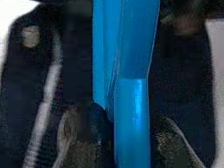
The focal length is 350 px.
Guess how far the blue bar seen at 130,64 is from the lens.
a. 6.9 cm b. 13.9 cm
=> a
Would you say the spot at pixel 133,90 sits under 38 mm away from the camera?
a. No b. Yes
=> a
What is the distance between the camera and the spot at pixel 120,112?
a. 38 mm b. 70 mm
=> b
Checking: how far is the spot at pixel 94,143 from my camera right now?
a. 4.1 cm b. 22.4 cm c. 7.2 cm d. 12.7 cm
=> c
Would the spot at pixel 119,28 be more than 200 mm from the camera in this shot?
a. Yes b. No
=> b
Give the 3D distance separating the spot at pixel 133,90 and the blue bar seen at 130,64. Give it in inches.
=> 0.2 in.
